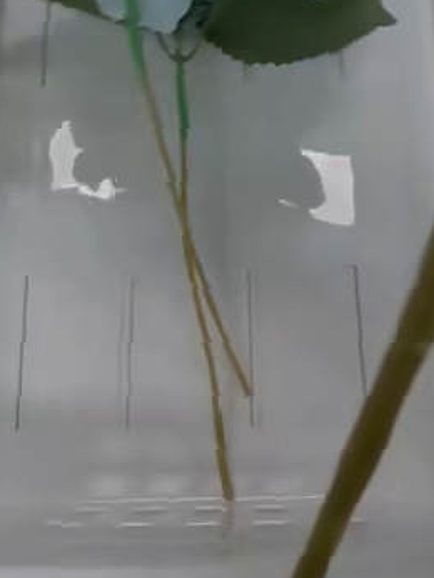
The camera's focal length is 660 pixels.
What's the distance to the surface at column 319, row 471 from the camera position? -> Roughly 0.292 meters.
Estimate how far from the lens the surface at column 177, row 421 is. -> It's 0.301 meters away.
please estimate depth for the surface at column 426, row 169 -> It's 0.328 meters away.
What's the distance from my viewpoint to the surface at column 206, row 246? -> It's roughly 0.324 meters from the lens.
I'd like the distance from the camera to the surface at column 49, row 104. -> It's about 0.349 meters away.
